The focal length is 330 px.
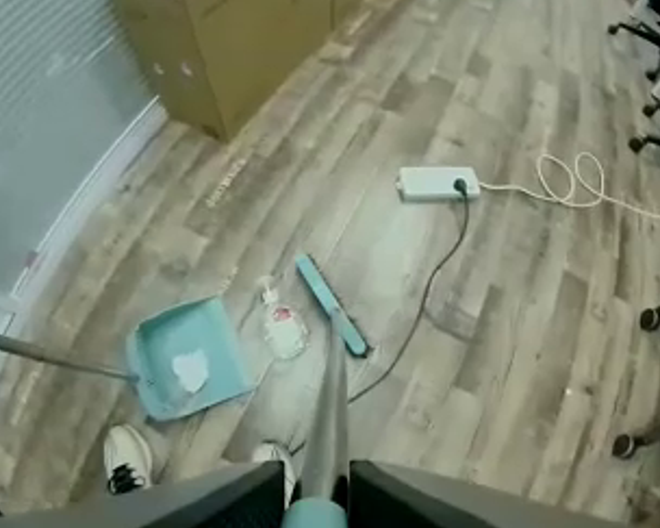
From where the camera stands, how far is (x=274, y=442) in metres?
0.631

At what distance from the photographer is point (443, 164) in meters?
0.938

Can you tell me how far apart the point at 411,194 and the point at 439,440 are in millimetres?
614

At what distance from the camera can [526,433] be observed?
2.165ft

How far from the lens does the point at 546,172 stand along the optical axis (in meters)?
0.955

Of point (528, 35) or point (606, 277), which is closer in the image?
point (606, 277)

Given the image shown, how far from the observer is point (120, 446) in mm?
560

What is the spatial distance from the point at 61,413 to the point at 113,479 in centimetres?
25.7

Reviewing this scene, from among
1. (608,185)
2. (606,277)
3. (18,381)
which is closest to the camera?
(18,381)

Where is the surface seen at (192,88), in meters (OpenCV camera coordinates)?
(-0.356, -0.472, 0.785)

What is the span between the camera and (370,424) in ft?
2.167

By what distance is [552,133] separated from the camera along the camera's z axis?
1.031 m

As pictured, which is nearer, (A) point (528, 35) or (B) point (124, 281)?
(B) point (124, 281)

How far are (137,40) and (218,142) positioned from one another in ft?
1.178

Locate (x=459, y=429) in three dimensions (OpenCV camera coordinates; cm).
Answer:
(29.9, 36.9, 66.2)

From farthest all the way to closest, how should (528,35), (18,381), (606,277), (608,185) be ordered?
1. (528,35)
2. (608,185)
3. (606,277)
4. (18,381)

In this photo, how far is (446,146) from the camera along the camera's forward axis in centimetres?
96.6

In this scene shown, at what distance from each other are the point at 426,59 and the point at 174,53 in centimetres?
89.4

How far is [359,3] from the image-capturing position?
4.156ft

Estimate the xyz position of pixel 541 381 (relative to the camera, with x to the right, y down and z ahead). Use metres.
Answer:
(0.534, 0.280, 0.708)

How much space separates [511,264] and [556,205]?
0.969ft

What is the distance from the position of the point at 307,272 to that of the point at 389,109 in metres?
0.643
